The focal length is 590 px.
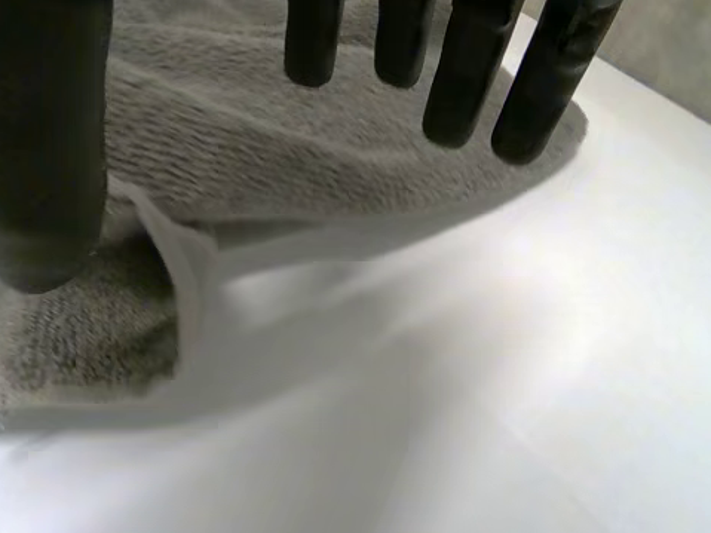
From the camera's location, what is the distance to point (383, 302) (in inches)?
14.22

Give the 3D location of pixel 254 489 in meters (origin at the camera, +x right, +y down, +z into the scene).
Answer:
(-0.048, 0.105, 0.280)

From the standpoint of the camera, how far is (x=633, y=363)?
0.386m

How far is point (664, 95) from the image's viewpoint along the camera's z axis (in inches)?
24.82

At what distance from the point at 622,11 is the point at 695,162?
0.662 ft

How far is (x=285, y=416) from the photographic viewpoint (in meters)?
0.304

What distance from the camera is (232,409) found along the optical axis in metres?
0.299

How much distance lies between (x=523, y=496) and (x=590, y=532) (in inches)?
1.44

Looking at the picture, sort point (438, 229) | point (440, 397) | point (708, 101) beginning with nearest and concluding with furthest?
point (440, 397) < point (438, 229) < point (708, 101)

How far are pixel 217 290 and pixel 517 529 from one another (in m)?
0.200

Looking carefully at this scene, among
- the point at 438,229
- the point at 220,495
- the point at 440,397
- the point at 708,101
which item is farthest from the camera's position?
the point at 708,101

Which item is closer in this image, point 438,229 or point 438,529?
point 438,529

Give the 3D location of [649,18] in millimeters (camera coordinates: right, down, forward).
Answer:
(308, -261, 621)

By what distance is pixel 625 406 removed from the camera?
36.4cm

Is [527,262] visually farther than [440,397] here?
Yes

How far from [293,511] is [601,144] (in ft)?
1.359

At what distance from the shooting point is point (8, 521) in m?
0.244

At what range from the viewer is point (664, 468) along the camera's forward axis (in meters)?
0.346

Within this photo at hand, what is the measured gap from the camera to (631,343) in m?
0.394

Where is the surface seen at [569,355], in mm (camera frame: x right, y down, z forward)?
(131, 54, 375)

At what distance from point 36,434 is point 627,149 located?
0.507 m

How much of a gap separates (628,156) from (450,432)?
33.3 centimetres

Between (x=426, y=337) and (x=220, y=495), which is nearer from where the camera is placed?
(x=220, y=495)
